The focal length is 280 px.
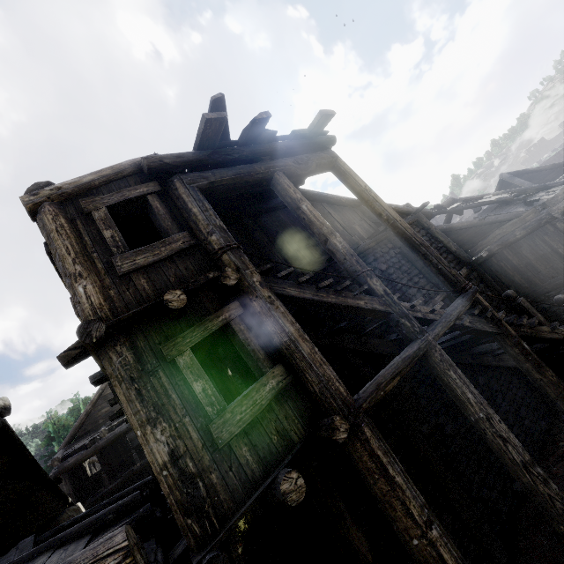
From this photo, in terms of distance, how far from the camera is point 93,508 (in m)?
5.76

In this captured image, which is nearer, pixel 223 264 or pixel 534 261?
pixel 223 264

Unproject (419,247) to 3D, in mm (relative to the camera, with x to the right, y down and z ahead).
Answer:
(3427, -865, 7008)

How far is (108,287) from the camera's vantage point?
4.13 meters

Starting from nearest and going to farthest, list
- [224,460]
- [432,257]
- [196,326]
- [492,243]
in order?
[224,460] → [196,326] → [432,257] → [492,243]

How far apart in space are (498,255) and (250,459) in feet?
47.4

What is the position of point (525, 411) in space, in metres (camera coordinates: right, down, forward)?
(7.12, 3.80, 8.23)

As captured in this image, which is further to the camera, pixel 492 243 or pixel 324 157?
pixel 492 243

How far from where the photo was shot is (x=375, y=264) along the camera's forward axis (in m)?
9.48

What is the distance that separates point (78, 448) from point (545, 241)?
24.6 metres

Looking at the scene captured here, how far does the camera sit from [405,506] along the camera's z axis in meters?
3.68

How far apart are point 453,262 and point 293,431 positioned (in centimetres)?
1002

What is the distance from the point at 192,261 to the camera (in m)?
4.89

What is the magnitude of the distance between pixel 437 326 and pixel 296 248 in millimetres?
4378

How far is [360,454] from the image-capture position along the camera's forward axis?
3.91m

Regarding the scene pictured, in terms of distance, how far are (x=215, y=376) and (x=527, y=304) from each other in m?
8.58

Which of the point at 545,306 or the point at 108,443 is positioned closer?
the point at 545,306

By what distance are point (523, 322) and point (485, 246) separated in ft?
27.1

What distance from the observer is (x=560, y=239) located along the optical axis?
11109 mm

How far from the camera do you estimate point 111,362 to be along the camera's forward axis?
3.60 metres

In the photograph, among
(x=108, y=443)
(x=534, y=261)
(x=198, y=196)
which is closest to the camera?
(x=198, y=196)

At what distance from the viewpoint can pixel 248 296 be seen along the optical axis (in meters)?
4.66

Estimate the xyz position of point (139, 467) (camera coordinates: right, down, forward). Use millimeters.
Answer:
(-7645, 9965, 15148)
